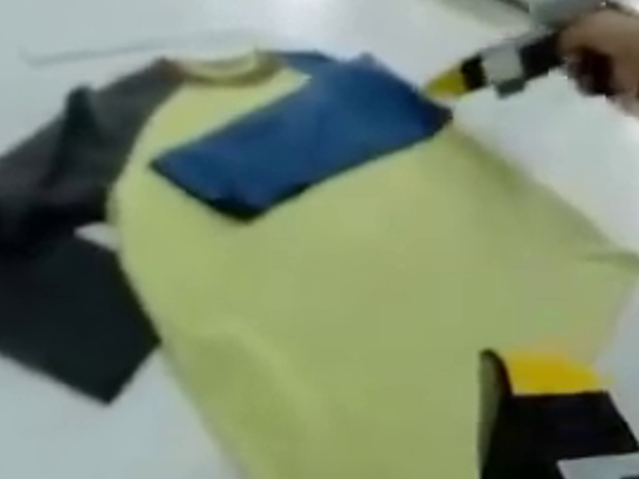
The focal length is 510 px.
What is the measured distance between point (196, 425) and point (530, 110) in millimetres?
538

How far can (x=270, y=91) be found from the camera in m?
0.459

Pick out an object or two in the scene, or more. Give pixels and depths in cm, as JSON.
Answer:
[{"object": "yellow T-shirt", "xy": [377, 299], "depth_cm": 30.8}, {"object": "dark grey sleeve", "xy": [32, 263], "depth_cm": 25.2}]

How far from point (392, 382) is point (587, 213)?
29.2 cm

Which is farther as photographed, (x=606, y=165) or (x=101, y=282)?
(x=606, y=165)

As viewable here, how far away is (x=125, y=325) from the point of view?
248 mm

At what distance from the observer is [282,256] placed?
31.3 cm

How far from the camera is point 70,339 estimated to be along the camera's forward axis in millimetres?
232

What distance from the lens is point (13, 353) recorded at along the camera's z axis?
0.215 metres

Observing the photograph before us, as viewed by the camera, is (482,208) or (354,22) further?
(354,22)

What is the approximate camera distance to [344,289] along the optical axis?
307 millimetres

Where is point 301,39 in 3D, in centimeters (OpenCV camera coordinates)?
(-1.6, -24.2, 58.5)

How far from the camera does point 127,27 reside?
20.27 inches

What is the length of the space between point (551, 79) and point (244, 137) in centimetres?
54.8

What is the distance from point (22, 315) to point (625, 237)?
0.487 meters

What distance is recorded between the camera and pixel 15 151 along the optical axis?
0.989 feet

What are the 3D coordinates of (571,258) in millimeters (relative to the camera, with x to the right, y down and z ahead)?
(207, 24, 380)

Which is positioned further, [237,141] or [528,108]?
[528,108]
